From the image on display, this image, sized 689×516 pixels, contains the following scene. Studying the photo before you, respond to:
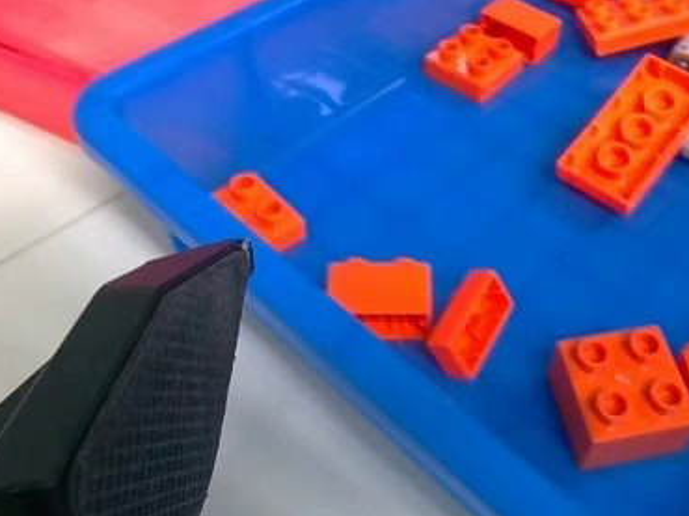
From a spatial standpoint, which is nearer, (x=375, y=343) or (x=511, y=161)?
(x=375, y=343)

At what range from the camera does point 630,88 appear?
262 millimetres

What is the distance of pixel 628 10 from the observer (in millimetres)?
294

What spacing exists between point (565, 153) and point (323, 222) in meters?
0.088

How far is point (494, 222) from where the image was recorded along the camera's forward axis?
249mm

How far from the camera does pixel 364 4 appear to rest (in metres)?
0.257

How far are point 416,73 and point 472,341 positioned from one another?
5.13 inches

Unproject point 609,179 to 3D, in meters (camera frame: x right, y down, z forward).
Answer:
(0.093, -0.027, 0.248)

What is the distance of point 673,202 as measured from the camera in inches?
9.92

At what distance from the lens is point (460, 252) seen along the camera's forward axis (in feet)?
0.791

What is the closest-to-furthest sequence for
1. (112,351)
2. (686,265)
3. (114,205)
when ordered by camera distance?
(112,351)
(686,265)
(114,205)

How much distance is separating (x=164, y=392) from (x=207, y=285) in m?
0.016

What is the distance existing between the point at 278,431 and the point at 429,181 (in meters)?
0.104

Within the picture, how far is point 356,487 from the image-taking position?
0.646 feet

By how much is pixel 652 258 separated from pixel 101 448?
21.2 centimetres

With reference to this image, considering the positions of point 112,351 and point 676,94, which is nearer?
point 112,351

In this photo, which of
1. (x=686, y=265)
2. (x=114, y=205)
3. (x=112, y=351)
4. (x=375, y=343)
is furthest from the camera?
(x=114, y=205)

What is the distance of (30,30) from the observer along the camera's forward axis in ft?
1.019

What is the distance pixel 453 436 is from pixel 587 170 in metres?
0.142

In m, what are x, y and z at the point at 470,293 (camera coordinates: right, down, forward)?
(0.036, 0.010, 0.212)

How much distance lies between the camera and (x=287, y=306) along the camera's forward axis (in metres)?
0.163

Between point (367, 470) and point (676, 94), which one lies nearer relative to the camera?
point (367, 470)

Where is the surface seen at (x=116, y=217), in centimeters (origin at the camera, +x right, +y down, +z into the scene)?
(-7.8, -1.5, 26.3)
